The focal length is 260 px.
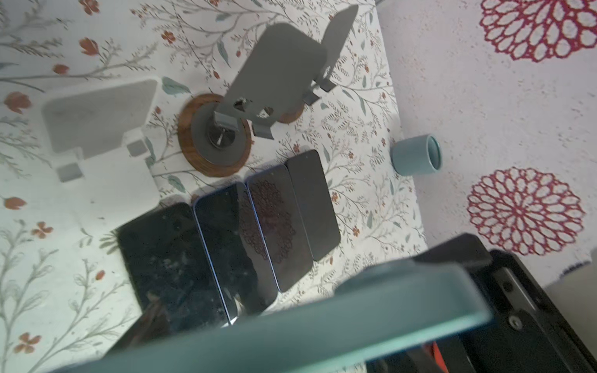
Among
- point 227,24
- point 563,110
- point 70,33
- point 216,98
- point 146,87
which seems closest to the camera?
point 146,87

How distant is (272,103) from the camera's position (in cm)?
24.6

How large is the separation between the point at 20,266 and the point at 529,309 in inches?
13.10

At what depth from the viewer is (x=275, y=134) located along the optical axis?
365 millimetres

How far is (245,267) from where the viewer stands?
0.995 feet

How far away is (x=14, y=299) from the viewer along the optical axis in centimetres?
17.2

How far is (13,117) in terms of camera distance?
0.175 meters

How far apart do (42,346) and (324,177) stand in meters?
0.352

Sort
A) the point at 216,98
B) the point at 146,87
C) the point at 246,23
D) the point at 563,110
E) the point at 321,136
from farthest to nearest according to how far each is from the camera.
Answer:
the point at 563,110, the point at 321,136, the point at 246,23, the point at 216,98, the point at 146,87

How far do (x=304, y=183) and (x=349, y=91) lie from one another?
228 millimetres

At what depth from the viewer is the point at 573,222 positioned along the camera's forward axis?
556 mm

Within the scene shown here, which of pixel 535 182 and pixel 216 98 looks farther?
pixel 535 182

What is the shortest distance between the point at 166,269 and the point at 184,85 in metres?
0.184

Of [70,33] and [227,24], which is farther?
[227,24]

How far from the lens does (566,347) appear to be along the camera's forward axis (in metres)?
0.153

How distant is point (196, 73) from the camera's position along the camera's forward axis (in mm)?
286

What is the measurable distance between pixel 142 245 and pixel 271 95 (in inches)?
6.93

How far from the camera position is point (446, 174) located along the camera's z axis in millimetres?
667

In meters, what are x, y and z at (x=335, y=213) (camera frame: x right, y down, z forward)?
(0.054, 0.038, 0.427)

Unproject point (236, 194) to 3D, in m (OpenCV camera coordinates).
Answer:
(-0.075, 0.008, 0.301)

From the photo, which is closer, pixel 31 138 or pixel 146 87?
pixel 146 87

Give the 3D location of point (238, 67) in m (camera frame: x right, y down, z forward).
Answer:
(-0.082, -0.149, 0.330)

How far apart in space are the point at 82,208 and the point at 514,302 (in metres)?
0.307
